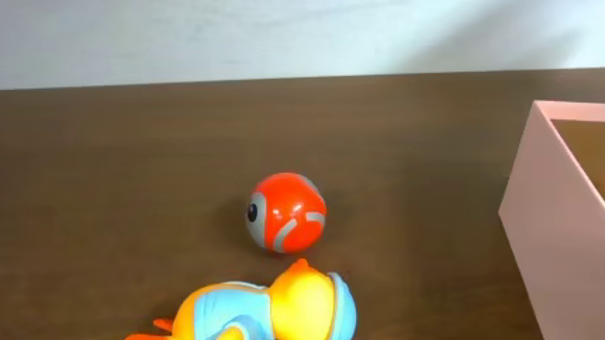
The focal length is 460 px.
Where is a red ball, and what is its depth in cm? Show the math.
Position in the image: (287, 208)
Edges: (287, 173), (287, 252)
Apparent span = 252 - 173 = 79 px
Physical span: about 5.6 cm
Distance = focal length * physical span / apparent span = 460 * 5.6 / 79 = 32.6 cm
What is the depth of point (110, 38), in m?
0.548
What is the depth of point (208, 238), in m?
0.357
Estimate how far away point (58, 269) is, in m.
0.328
